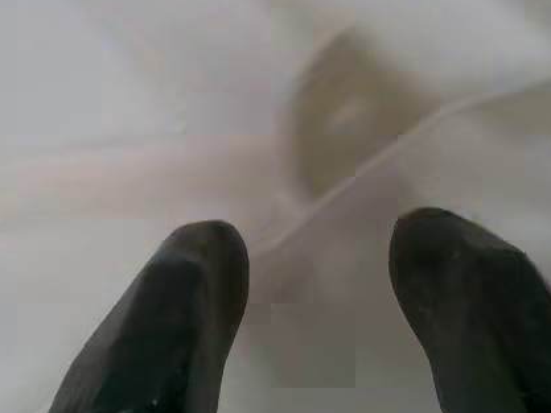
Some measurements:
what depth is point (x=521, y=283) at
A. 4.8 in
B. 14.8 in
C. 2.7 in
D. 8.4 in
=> C
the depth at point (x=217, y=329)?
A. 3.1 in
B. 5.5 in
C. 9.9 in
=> A
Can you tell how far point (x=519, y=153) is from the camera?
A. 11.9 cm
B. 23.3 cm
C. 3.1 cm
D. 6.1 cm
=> A
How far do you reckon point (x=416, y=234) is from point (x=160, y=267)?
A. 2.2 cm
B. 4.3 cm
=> B
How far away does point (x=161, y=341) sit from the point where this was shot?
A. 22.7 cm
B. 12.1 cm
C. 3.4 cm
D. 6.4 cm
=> D
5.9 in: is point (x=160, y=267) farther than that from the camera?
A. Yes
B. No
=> B
